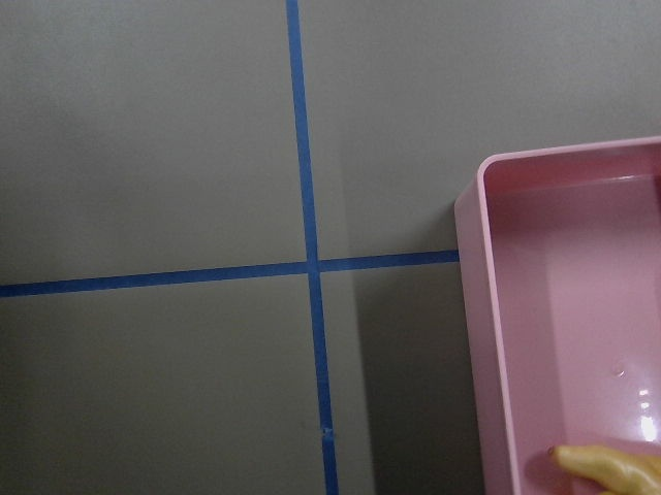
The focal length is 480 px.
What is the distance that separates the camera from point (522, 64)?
0.394 m

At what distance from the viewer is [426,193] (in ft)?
1.285

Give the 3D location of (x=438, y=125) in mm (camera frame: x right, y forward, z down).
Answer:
(88, 393, -103)

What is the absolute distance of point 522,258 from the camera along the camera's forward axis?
38.4cm

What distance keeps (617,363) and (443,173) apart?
203 mm

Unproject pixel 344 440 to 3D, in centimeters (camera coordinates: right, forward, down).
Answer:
(1.1, 38.6, 15.3)

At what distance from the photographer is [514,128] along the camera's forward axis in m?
0.392

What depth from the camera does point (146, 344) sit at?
0.392 metres

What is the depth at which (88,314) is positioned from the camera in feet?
1.294

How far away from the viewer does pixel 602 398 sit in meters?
0.376

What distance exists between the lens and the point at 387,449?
0.384 meters

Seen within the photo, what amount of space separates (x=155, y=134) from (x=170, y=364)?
0.190m

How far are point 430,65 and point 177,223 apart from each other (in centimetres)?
24.5

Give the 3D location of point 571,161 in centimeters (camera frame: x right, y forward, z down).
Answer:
(15.8, 31.5, -5.9)

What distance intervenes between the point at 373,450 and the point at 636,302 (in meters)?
0.240

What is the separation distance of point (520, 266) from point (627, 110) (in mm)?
156

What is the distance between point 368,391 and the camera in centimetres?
38.7

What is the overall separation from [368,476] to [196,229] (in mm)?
243
